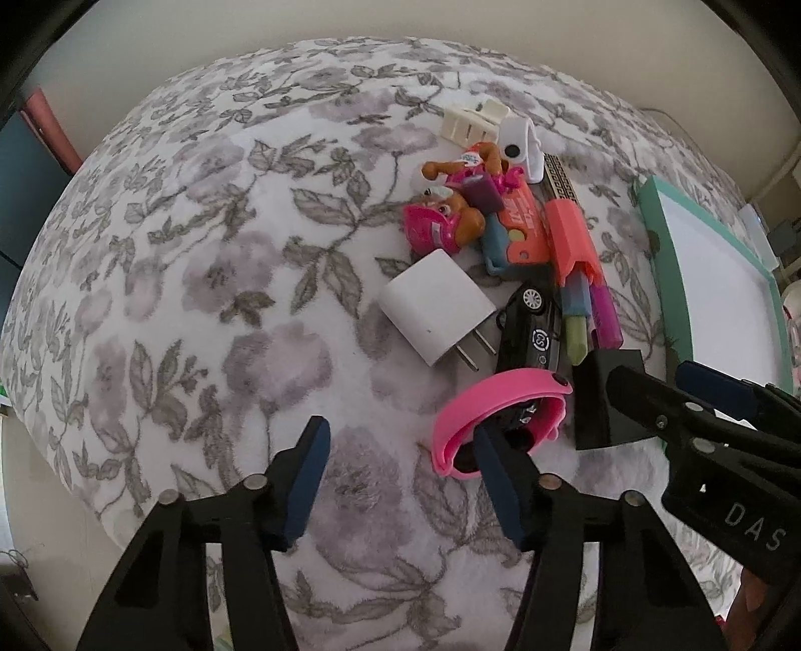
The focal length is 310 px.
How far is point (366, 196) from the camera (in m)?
0.19
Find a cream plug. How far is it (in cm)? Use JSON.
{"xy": [471, 120], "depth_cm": 18.3}
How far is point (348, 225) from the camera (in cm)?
18.5
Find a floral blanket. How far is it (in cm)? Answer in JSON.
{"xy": [201, 281], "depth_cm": 17.3}
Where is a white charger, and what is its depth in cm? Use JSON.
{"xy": [436, 306], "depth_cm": 14.1}
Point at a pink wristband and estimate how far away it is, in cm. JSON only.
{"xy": [496, 401], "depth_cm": 11.2}
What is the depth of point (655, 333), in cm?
16.6
